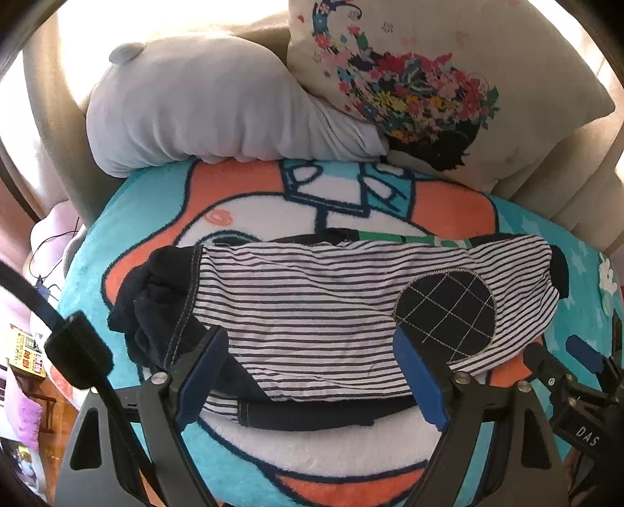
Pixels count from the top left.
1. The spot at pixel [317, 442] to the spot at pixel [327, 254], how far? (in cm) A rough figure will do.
about 16 centimetres
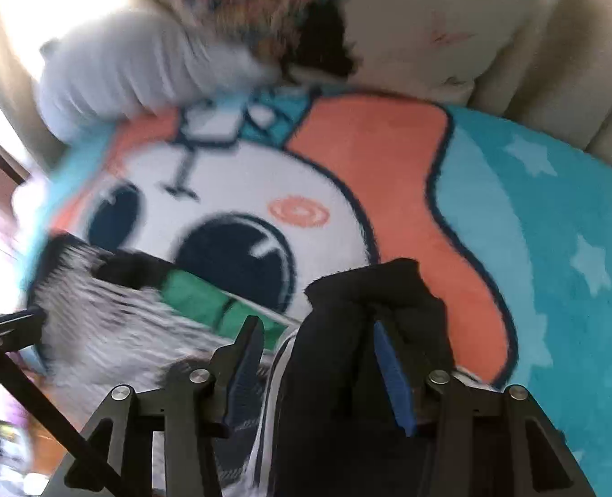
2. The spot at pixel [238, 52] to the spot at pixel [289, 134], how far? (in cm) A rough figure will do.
about 11 centimetres
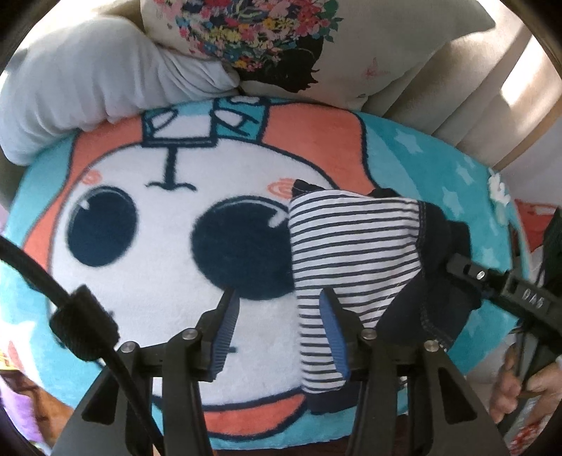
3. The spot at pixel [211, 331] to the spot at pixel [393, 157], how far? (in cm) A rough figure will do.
about 29 centimetres
